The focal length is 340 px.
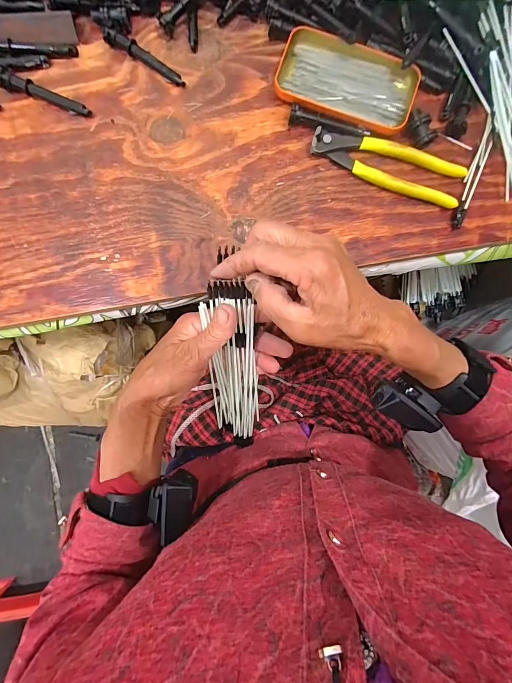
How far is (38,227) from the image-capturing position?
353mm

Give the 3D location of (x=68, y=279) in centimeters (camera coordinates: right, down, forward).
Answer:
(-19.5, -6.5, 35.0)

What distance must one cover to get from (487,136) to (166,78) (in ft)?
1.152

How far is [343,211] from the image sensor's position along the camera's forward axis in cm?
36.4

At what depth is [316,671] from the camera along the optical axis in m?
0.142

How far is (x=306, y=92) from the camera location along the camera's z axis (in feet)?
1.175

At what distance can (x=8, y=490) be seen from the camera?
1028 millimetres

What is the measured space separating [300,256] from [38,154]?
0.319m

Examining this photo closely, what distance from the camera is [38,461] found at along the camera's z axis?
3.422ft

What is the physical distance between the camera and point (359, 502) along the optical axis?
0.830 ft

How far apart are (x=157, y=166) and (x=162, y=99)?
0.247ft

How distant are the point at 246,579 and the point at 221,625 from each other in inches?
1.03

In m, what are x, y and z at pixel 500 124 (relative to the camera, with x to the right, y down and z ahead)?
(0.255, -0.226, 0.350)

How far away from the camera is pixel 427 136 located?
34.9 cm

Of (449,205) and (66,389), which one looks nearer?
(449,205)

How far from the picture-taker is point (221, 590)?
190mm

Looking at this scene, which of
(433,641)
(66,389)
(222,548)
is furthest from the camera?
(66,389)

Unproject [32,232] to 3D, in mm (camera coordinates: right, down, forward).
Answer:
(-234, -114, 352)

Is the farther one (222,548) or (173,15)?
(173,15)

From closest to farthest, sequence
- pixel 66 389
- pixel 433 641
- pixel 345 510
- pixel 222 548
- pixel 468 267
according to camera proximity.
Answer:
pixel 433 641, pixel 222 548, pixel 345 510, pixel 468 267, pixel 66 389

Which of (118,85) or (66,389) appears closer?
(118,85)

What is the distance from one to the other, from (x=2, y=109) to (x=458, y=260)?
529 millimetres

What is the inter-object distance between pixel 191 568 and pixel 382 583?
0.110 metres
